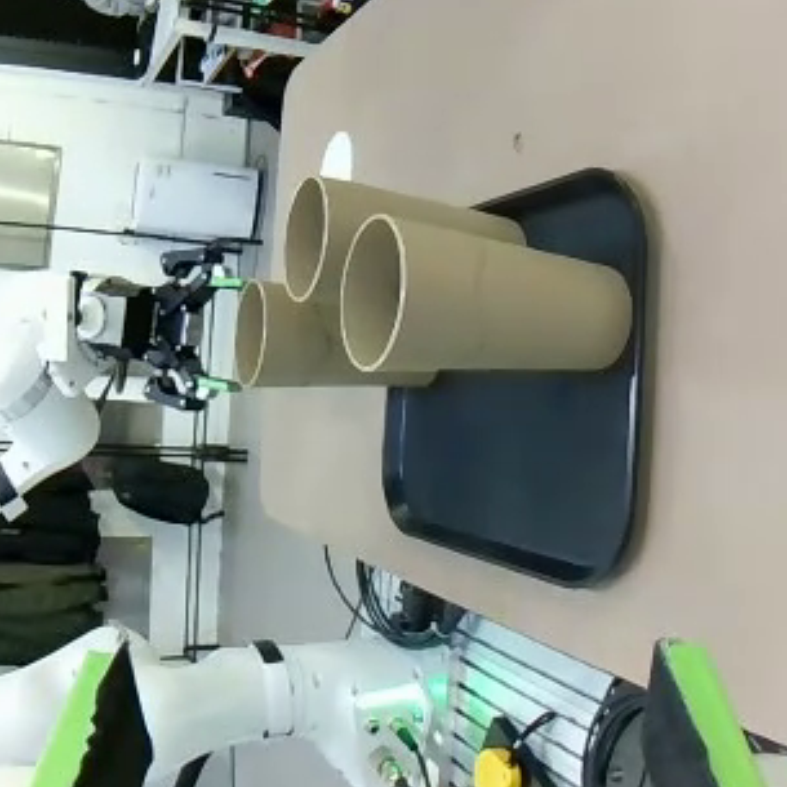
Is the cup narrow enough for the fingers, given they open to 5.1 centimeters?
a: Yes
b: No

b

To land on the tray seen at (512, 468), should the cup move up or down on screen?
a: up
b: down

b

Tell me: right or left, which way does the tray seen at (512, 468) have to move to be centred across the width of the photo?
a: left
b: right

a

